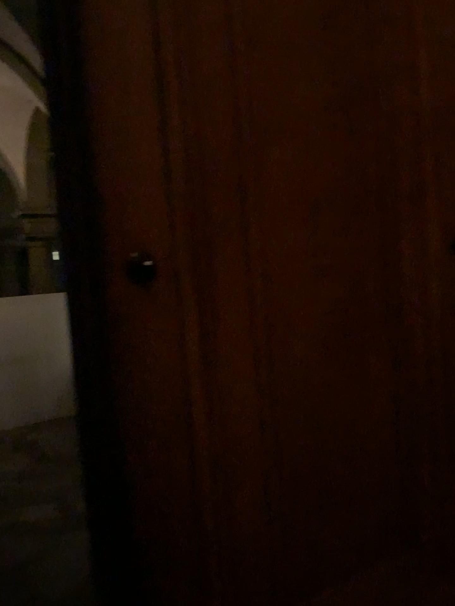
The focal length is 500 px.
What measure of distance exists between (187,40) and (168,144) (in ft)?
0.68

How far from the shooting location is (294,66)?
1.20 meters

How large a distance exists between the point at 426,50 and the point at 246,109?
27.1 inches

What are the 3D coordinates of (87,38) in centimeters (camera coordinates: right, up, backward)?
(-25, 47, -91)

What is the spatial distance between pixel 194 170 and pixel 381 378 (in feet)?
2.54

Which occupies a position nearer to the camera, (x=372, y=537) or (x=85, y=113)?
(x=85, y=113)

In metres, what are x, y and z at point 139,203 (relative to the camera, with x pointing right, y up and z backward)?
(-0.16, 0.18, -0.95)

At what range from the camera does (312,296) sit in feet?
4.06

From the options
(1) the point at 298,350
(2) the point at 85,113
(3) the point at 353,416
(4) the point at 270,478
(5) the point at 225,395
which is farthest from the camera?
(3) the point at 353,416

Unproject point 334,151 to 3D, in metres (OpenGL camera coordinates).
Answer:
(0.27, 0.36, -1.27)

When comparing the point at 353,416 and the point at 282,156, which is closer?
the point at 282,156

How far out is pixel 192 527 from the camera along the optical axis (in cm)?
102

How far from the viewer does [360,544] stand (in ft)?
4.40

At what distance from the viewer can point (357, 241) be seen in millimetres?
1319

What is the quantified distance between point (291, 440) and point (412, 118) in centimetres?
96

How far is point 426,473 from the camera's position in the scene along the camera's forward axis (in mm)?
1455

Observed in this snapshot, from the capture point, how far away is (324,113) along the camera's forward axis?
4.14 feet

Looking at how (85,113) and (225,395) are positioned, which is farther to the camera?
(225,395)

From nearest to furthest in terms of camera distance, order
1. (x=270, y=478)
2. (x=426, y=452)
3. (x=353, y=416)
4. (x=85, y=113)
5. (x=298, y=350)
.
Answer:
(x=85, y=113) < (x=270, y=478) < (x=298, y=350) < (x=353, y=416) < (x=426, y=452)

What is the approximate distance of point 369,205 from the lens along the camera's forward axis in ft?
4.47

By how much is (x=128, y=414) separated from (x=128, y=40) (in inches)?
27.4

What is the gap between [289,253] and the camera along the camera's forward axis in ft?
3.91

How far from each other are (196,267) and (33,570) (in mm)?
3827
